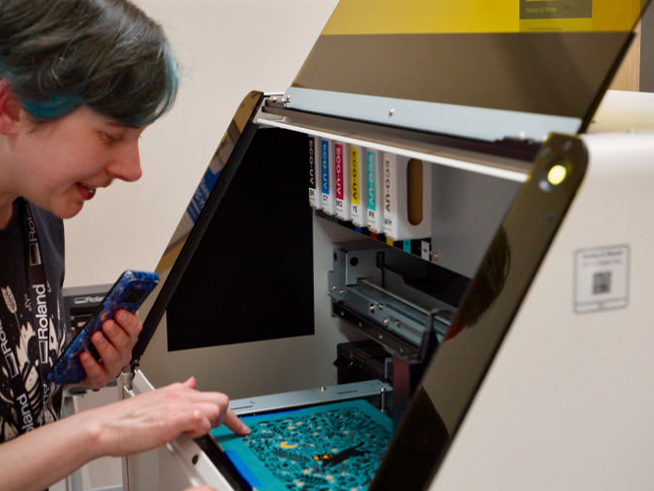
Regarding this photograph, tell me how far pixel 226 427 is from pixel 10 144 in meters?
0.57

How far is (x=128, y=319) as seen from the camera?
1433 mm

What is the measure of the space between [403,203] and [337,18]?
0.56m

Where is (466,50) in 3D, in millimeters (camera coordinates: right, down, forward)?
(209, -291, 1132)

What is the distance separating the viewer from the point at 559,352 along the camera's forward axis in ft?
2.56

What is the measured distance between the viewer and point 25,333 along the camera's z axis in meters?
1.33

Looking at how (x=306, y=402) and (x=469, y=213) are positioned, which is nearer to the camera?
(x=469, y=213)

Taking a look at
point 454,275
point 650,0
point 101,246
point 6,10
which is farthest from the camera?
point 101,246

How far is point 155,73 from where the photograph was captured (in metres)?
1.17

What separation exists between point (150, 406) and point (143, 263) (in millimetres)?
2343

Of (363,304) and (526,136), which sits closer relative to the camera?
(526,136)

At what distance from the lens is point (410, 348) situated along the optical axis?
51.9 inches

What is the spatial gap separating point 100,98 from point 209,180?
41 cm

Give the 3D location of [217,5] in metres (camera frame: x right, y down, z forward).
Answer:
(-0.49, -1.07, 3.37)

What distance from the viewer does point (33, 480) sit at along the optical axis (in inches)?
43.4

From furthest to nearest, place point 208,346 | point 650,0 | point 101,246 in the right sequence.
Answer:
point 101,246 → point 208,346 → point 650,0

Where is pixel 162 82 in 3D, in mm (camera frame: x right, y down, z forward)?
(-257, -256, 1188)

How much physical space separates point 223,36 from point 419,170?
2416 millimetres

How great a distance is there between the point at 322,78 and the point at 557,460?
86 cm

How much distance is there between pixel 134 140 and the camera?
1.22 m

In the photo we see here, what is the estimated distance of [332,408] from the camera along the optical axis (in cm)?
136

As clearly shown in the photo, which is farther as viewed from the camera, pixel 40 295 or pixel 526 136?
pixel 40 295

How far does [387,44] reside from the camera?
4.40 ft
